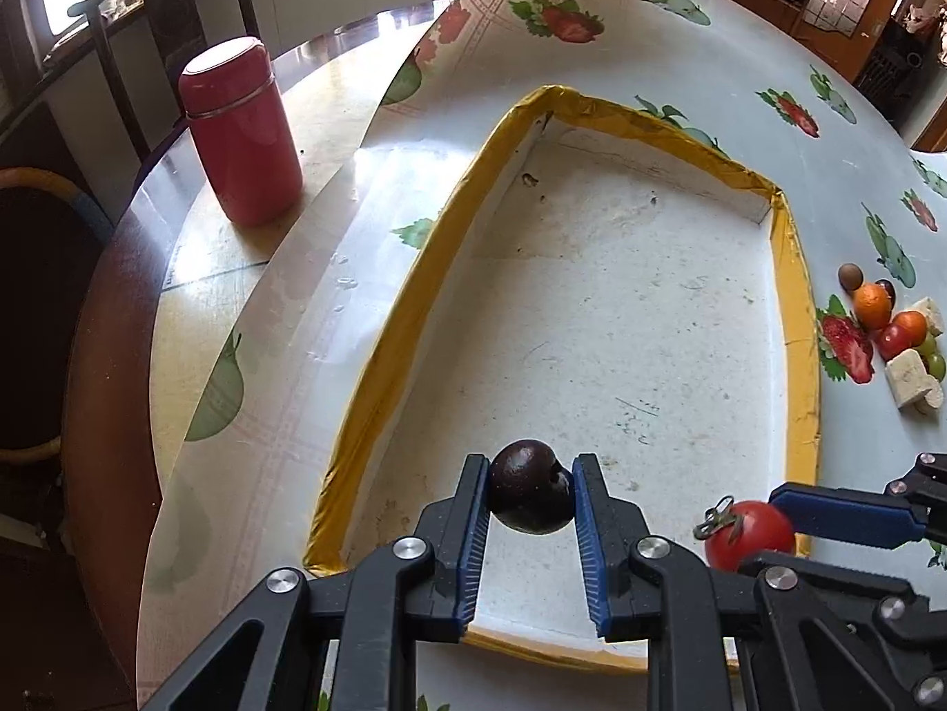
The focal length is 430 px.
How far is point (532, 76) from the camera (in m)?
0.295
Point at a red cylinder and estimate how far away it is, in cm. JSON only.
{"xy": [226, 90], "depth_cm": 16.6}
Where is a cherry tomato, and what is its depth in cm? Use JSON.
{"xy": [759, 526], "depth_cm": 10.9}
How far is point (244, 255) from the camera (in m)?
0.251
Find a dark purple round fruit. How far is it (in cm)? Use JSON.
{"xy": [529, 492], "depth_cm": 11.1}
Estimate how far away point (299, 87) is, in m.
0.360
